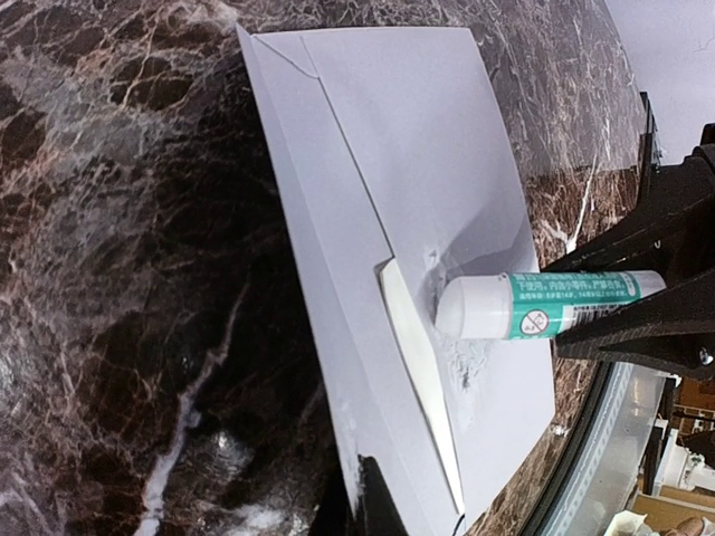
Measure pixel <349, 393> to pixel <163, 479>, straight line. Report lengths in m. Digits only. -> 0.058
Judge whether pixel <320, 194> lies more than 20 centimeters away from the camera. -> No.
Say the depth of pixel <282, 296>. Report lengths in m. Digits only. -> 0.098
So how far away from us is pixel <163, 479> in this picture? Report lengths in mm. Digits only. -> 78
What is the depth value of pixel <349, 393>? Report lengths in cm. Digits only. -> 10.9
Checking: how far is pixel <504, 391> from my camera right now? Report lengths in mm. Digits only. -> 163
